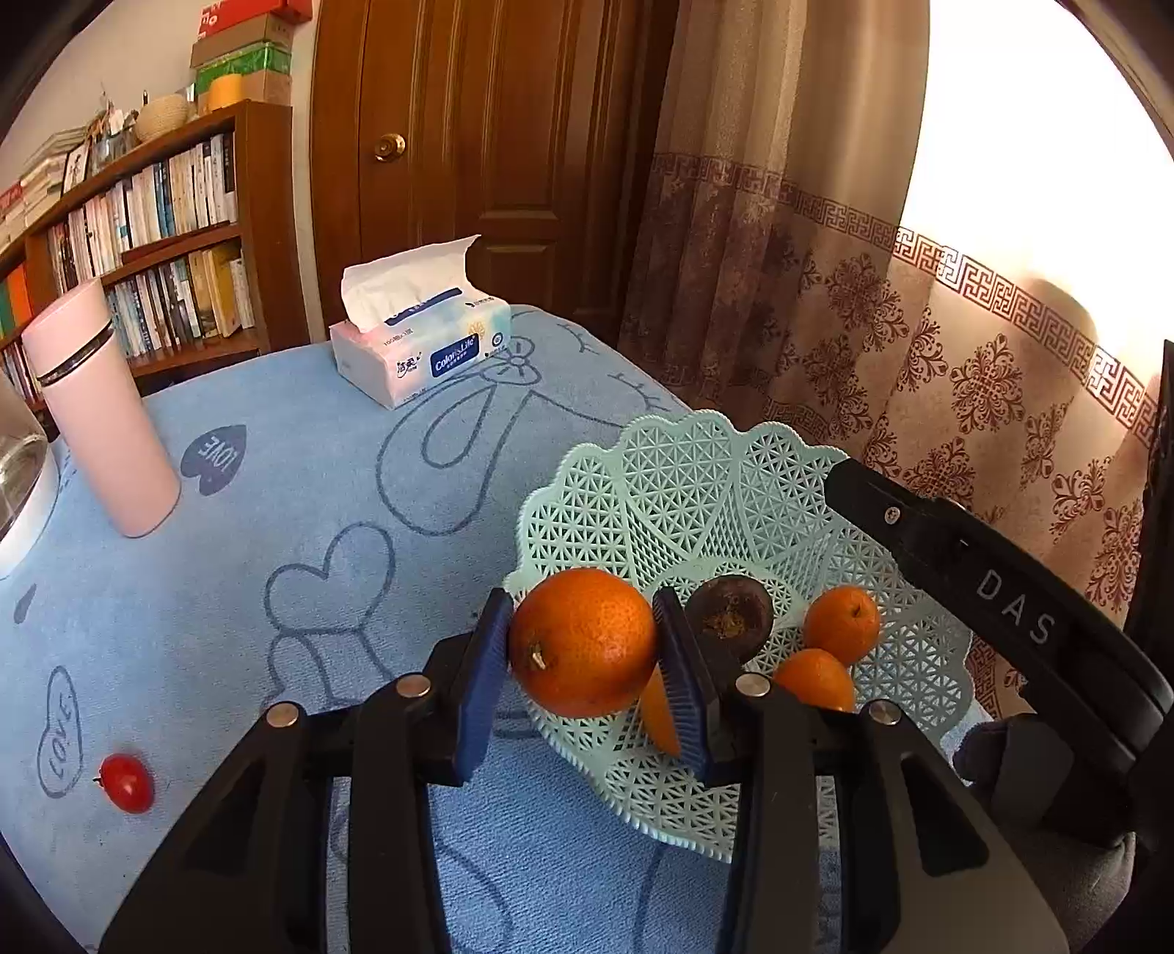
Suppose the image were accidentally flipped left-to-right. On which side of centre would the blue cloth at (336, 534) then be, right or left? right
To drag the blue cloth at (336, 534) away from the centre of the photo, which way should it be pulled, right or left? left
